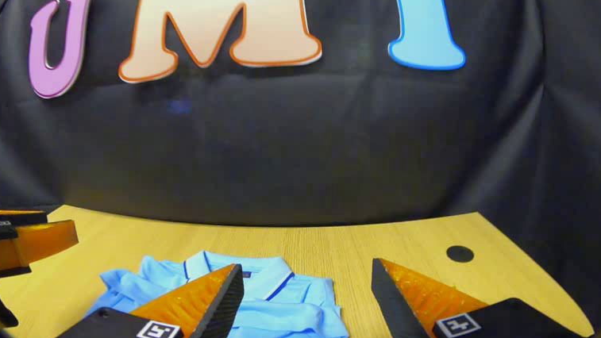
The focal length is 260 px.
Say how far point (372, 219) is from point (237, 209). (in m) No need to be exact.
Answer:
Approx. 0.27m
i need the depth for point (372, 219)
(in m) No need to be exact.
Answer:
Approx. 0.50m
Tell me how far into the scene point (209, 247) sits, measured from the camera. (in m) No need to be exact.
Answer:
Approx. 0.42m
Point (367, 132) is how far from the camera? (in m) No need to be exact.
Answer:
Approx. 0.42m
